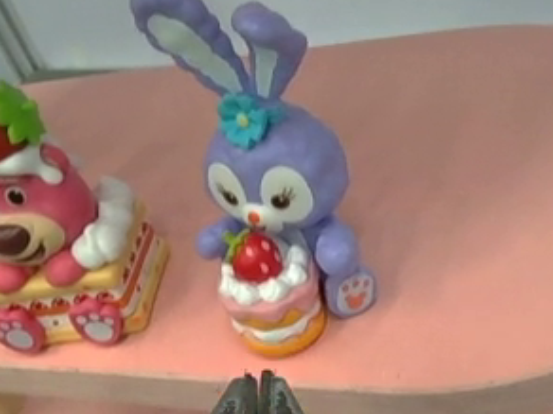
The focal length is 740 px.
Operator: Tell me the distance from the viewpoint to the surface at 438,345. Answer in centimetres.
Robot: 18.0 cm
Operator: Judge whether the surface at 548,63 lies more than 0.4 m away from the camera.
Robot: No
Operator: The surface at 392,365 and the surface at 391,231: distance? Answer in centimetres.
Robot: 5.0 cm
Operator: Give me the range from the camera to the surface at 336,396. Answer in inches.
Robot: 7.1 in
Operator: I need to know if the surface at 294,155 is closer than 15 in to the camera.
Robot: Yes
